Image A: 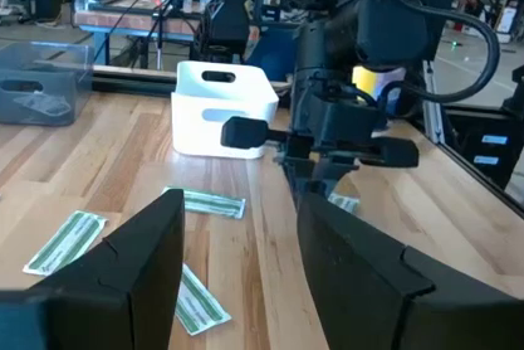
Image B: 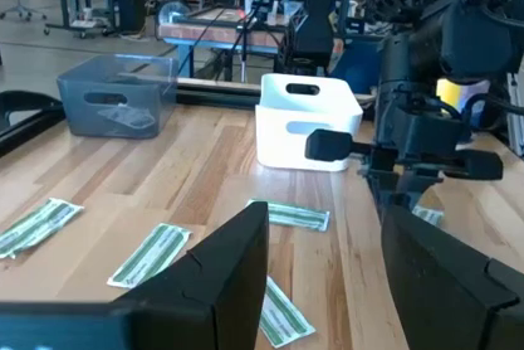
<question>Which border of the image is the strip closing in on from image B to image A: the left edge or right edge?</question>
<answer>left edge</answer>
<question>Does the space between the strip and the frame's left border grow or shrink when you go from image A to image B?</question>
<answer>grow</answer>
